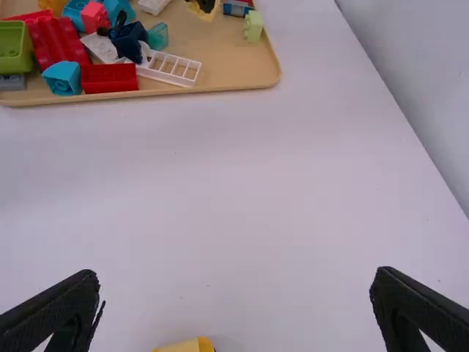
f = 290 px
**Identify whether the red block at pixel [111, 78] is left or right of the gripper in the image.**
Should be left.

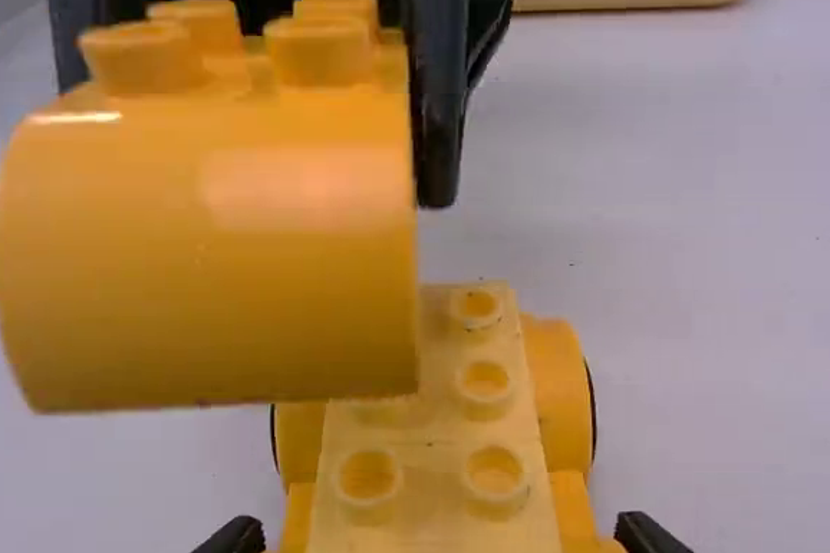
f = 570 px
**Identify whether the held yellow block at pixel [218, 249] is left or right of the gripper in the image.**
Should be left.

